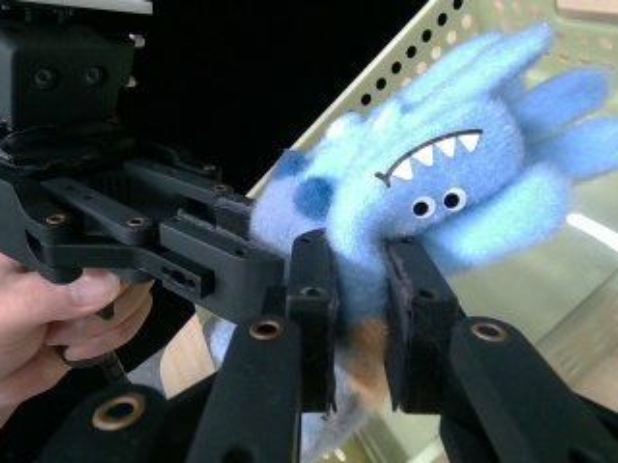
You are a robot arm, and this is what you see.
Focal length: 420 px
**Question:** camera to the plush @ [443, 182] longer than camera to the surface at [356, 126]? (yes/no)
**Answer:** no

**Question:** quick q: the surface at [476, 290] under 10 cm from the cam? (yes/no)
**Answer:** no

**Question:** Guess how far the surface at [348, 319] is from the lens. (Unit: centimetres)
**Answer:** 9.1

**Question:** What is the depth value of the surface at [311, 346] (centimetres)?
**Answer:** 7.2

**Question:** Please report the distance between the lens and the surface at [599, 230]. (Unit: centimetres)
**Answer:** 22.6

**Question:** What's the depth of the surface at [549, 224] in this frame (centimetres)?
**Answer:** 8.6

